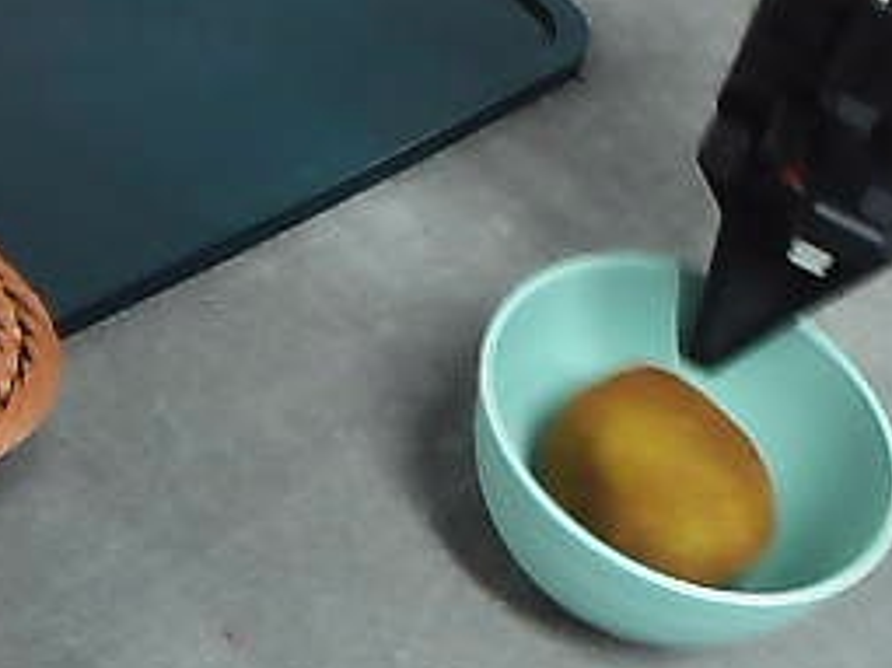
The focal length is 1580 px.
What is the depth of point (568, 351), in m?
0.447
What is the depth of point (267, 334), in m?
0.471
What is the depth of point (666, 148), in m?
0.564
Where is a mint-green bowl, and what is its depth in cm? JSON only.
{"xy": [596, 313], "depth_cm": 44.5}
